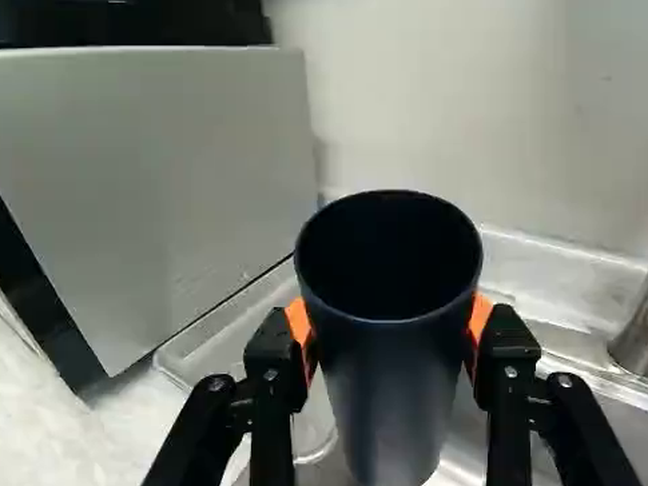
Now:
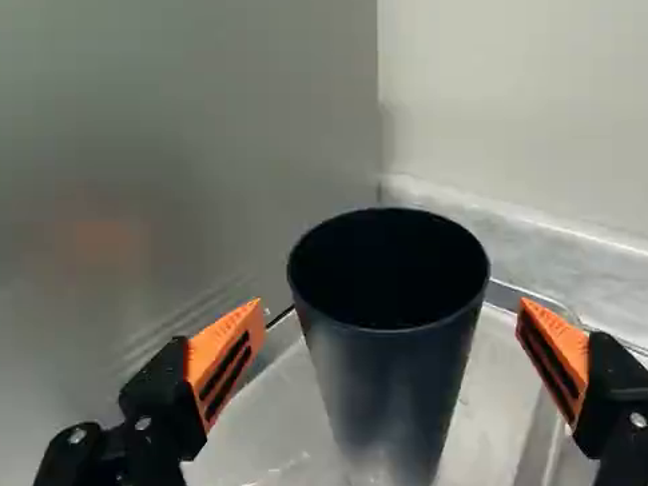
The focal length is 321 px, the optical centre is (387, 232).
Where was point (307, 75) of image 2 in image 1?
[264, 134]
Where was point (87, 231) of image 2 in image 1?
[156, 221]
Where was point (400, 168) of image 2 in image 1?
[333, 182]
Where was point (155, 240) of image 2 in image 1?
[185, 227]
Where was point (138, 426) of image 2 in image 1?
on the gripper
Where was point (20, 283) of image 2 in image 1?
[127, 245]
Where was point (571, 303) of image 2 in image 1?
hidden
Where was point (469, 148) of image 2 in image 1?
[376, 170]
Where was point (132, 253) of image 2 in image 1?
[175, 233]
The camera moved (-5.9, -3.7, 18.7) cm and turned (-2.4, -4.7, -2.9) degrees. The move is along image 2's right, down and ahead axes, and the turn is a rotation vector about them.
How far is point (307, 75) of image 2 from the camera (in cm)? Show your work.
Match in image 1: (264, 134)
Lens distortion: small
With the camera's turn undone = (264, 134) rotated by (2.4, 4.7, 2.9) degrees = (297, 117)
Parallax in y = 117 - 75 = 42 px
Pixels from centre = 117 - 232 = -115 px
Depth = (focal length · move down - pixels from centre · move ahead) / parallax = (321 · (-3.7) - (-115) · 18.7) / 42 = (-1187.7 - (-2150.5)) / 42 = 962.8 / 42 = 22.9 cm
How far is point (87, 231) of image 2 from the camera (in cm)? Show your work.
Match in image 1: (156, 221)
Lens distortion: small
With the camera's turn undone = (156, 221) rotated by (2.4, 4.7, 2.9) degrees = (194, 198)
Parallax in x = 194 - 87 = 107 px
Pixels from centre = 194 - 387 = -193 px
Depth = (focal length · move right - pixels from centre · move ahead) / parallax = (321 · (-5.9) - (-193) · 18.7) / 107 = (-1893.9 - (-3609.1)) / 107 = 1715.2 / 107 = 16.0 cm
